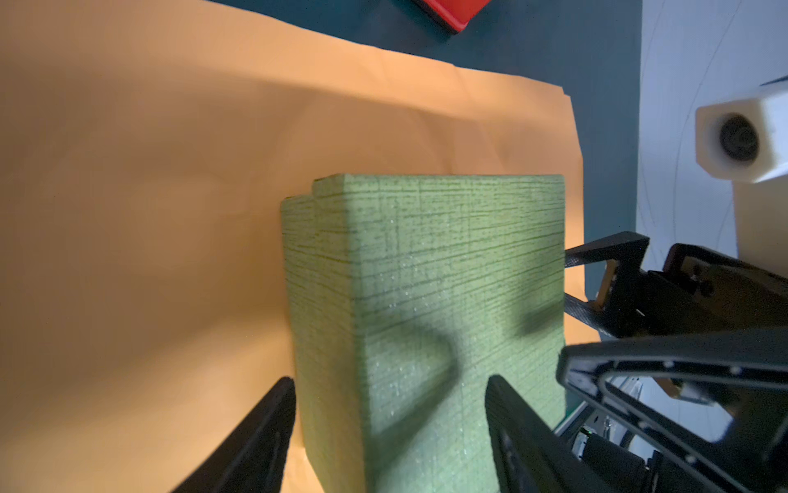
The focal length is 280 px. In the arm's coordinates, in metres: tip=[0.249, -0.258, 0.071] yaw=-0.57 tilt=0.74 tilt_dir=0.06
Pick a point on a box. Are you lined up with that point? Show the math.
Box: pixel (426, 264)
Going straight down, the gripper lands at: (388, 397)
Offset right in the picture ≈ 0.011 m
Offset up in the picture ≈ 0.043 m
Picture right, in the arm's axes = (cos(yaw), sin(yaw)) = (cos(-0.57), sin(-0.57)) = (0.842, -0.540)
Picture up, in the arm's axes = (-sin(yaw), cos(yaw)) = (0.540, 0.842)
Move = offset right · picture right + offset up · picture up = 0.011 · (0.842, -0.540) + 0.043 · (0.540, 0.842) = (0.032, 0.030) m
New position = tip + move = (0.249, -0.258) + (0.032, 0.030) = (0.281, -0.228) m
Distance to move = √(0.032² + 0.030²) = 0.044 m
Lined up (within 0.02 m)? 0.044 ≥ 0.02, so no
